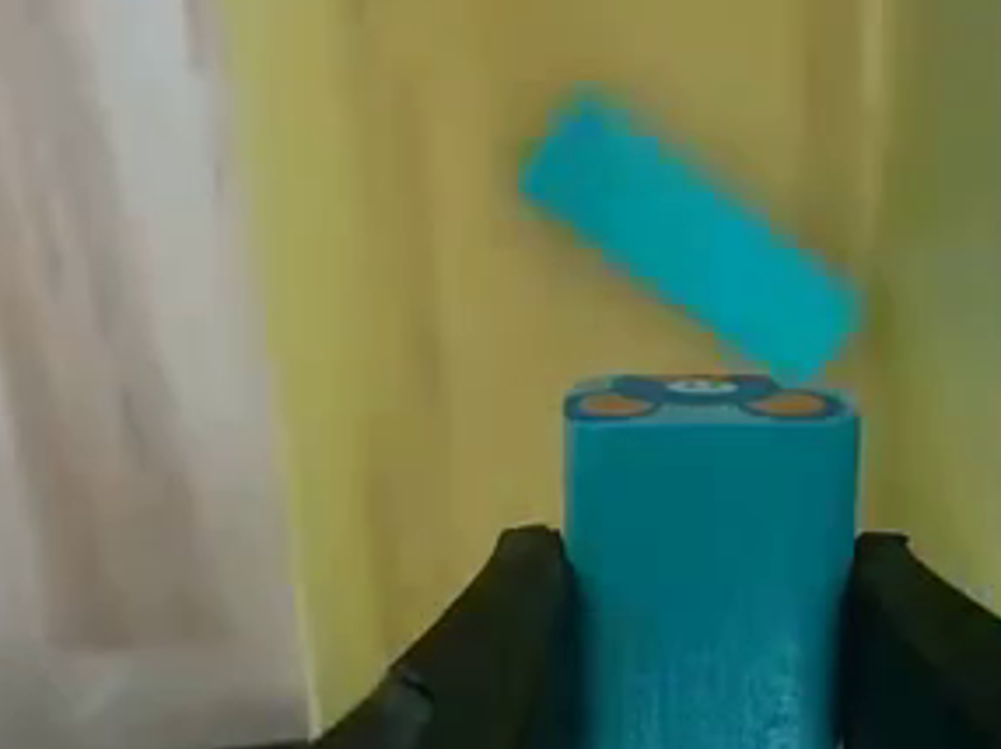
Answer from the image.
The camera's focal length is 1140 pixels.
need width of the cyan block near (614,180)
1) 25 mm 2) 48 mm
1
what is distance of the cyan block near (614,180) to the camera
1) 225 mm 2) 111 mm
1
Whats the length of the cyan block near (614,180)
1) 131 mm 2) 77 mm 3) 27 mm 4) 46 mm
2
